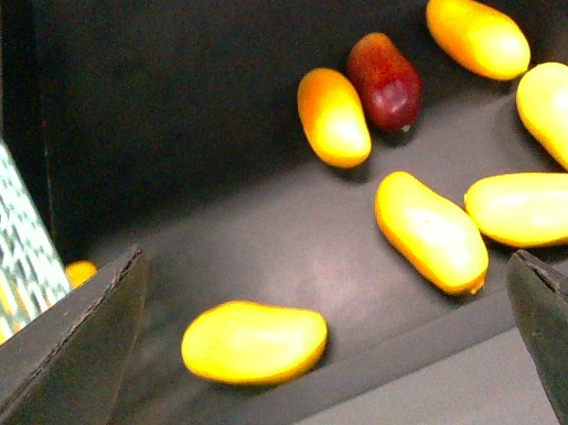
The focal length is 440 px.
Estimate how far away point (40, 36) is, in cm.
67.0
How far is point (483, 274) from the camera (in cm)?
33.5
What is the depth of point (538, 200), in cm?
33.9
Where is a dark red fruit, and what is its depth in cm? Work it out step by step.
Pixel: (384, 79)
Edge pixels: (359, 94), (413, 68)
Size in pixels = √((413 − 359)² + (94 − 68)²) = 60 px
Physical size ≈ 6.1 cm
Depth = focal length × physical size ÷ size in pixels = 440 × 6.1 ÷ 60 = 44.7 cm
